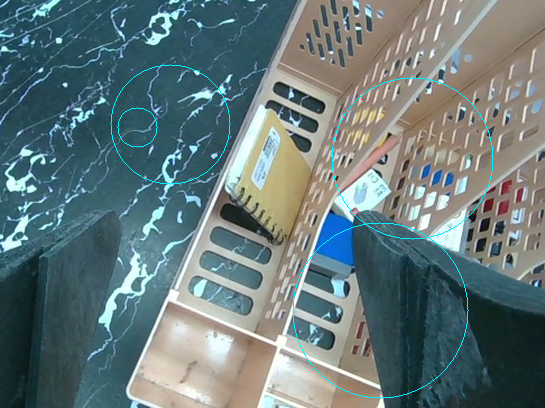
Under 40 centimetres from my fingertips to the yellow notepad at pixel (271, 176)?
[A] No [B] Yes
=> [B] Yes
